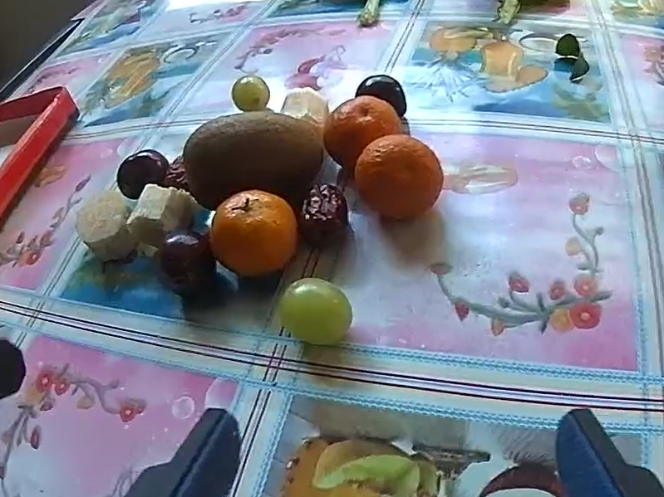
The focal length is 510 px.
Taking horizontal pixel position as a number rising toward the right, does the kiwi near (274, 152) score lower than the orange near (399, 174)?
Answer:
Yes
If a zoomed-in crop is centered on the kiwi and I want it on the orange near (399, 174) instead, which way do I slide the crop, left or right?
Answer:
Right
